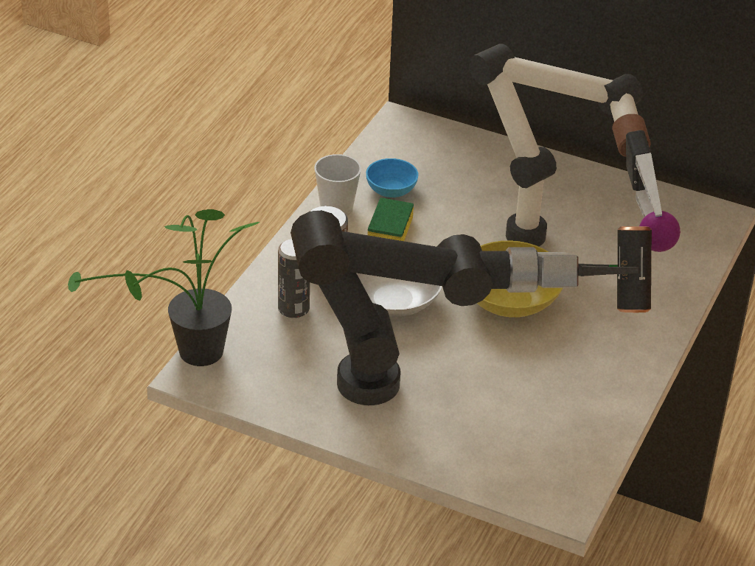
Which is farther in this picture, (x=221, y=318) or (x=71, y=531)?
(x=71, y=531)

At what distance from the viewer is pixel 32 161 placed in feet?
15.98

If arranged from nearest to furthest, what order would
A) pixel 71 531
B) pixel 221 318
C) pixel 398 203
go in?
1. pixel 221 318
2. pixel 398 203
3. pixel 71 531

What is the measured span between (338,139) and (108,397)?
1.14 m

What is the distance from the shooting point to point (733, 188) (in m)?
3.44

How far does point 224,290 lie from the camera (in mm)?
4500

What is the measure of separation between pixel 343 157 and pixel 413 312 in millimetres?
379

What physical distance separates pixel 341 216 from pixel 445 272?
34.9 cm

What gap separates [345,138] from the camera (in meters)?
5.00

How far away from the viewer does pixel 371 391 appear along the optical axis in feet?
9.67

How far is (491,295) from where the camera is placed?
3.18m

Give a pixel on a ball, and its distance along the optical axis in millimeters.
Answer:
(662,231), 2988 millimeters

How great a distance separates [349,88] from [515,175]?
79.77 inches

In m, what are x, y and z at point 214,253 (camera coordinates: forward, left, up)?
(4.605, 0.402, 0.072)

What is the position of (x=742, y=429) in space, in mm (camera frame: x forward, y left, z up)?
(4192, -818, -328)

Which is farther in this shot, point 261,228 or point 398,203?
point 261,228

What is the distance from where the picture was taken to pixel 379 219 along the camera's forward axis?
3.29m

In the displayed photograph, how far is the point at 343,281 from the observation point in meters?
2.82
